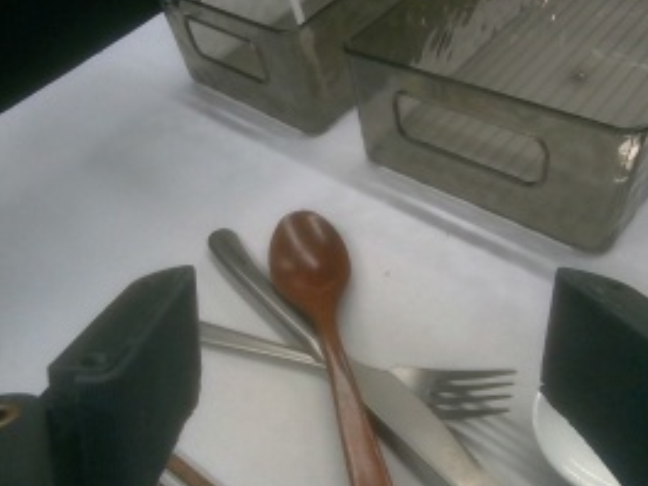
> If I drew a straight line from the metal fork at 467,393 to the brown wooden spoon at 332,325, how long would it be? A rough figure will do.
0.07 m
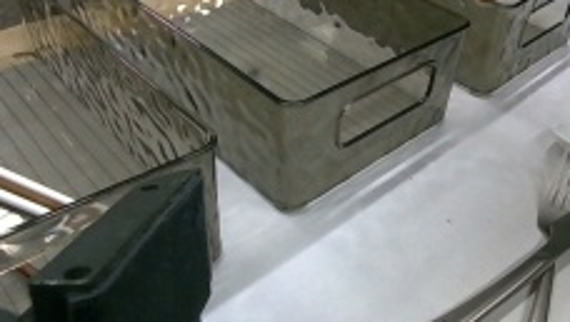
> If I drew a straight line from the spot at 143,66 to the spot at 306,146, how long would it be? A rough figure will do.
0.15 m
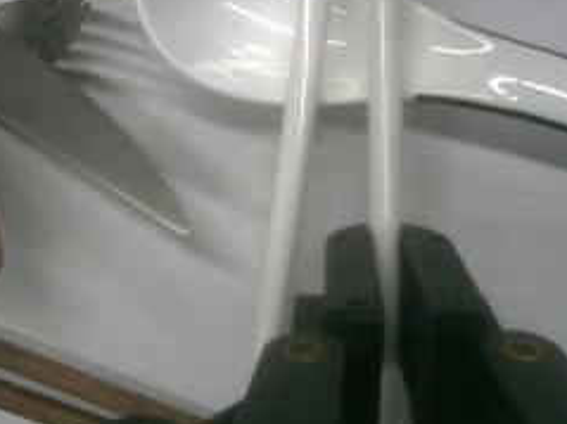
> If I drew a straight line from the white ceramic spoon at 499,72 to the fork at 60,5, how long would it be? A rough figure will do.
0.12 m
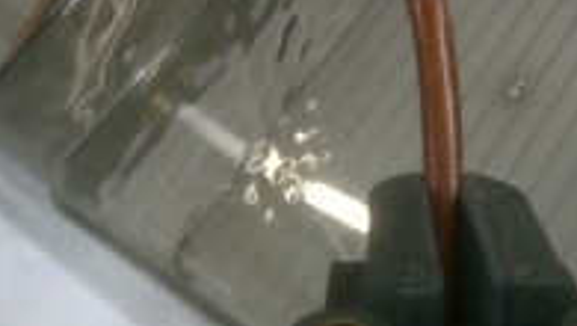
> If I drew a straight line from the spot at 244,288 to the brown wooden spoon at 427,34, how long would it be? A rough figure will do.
0.17 m
